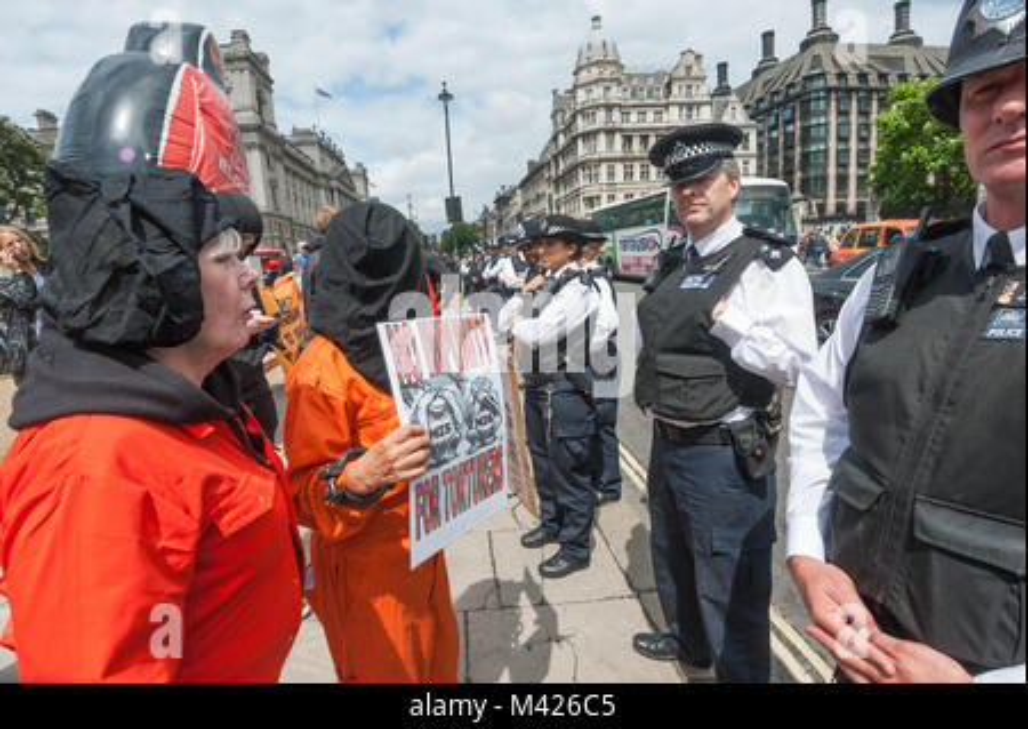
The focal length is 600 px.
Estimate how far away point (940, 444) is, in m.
0.954
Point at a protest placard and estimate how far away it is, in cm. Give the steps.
Pixel: (453, 423)
Edge pixels: (442, 318), (458, 535)
Size in pixels = sqrt((458 - 442)^2 + (535 - 318)^2) = 218 px
True size ≈ 54.7 cm
Distance from the camera = focal length * true size / size in pixels = 600 * 54.7 / 218 = 150.6 cm
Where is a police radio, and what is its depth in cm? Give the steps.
Pixel: (894, 275)
Edge pixels: (873, 323), (926, 206)
Size in pixels = sqrt((926 - 873)^2 + (323 - 206)^2) = 128 px
True size ≈ 24.0 cm
Distance from the camera = focal length * true size / size in pixels = 600 * 24.0 / 128 = 112.5 cm
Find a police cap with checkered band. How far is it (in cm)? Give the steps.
Pixel: (695, 151)
Edge pixels: (654, 165), (741, 133)
Size in pixels = sqrt((741 - 654)^2 + (165 - 133)^2) = 93 px
True size ≈ 31.7 cm
Distance from the camera = focal length * true size / size in pixels = 600 * 31.7 / 93 = 204.5 cm
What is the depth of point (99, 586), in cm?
88.4
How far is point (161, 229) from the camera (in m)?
1.051
